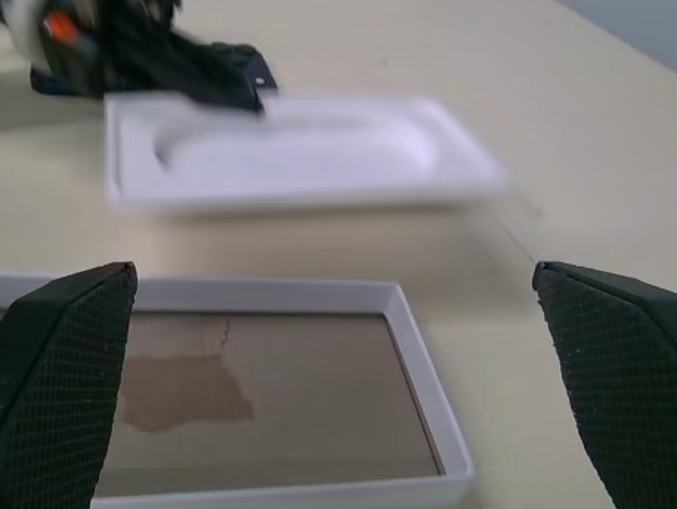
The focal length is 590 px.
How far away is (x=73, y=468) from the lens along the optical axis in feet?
0.228

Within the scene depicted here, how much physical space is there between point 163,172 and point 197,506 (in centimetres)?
13.7

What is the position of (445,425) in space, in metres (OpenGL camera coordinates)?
(0.038, -0.061, -0.214)

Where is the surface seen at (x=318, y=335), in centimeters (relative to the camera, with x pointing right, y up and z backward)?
(-0.8, -3.3, -24.2)

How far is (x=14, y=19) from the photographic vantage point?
24.9cm

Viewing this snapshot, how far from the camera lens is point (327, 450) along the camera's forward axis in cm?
20.2

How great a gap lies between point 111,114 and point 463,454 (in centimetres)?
20.9

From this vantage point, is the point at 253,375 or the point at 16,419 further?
the point at 253,375

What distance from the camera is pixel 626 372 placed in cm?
8.0

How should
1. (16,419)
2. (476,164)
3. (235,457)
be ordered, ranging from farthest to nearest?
1. (476,164)
2. (235,457)
3. (16,419)

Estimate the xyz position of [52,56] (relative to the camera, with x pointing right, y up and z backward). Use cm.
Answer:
(-13.4, 9.3, -26.0)

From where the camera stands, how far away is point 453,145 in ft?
1.052

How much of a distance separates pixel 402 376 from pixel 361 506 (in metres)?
0.060

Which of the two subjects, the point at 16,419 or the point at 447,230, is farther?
the point at 447,230

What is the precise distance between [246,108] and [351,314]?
4.48 inches

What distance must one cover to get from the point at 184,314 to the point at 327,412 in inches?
2.77

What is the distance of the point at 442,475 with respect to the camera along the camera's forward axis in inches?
7.96

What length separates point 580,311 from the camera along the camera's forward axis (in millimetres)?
91

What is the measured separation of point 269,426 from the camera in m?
0.204

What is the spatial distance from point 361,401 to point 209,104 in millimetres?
158

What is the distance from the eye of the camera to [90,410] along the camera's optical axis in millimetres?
76

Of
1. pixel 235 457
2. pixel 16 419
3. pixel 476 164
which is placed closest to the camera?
pixel 16 419

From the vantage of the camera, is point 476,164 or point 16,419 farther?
point 476,164
